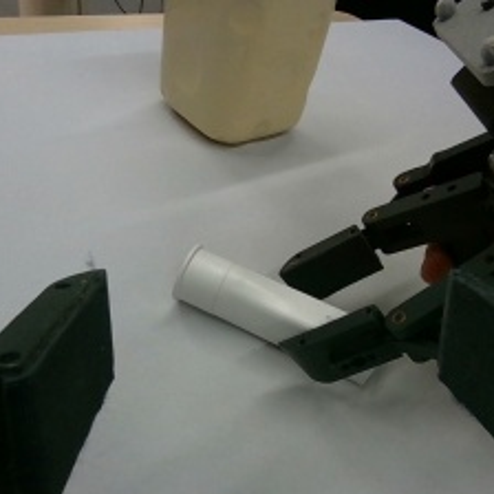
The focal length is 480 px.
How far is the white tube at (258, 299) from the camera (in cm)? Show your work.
Actual size ~ 2.4 cm
Edges: (244, 330), (268, 278)
Size in pixels = sqrt((268 - 244)**2 + (330 - 278)**2) = 57 px
Depth = focal length * actual size / size in pixels = 480 * 2.4 / 57 = 20.2 cm
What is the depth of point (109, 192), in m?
0.264
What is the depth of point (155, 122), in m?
0.329
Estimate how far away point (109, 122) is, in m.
0.318
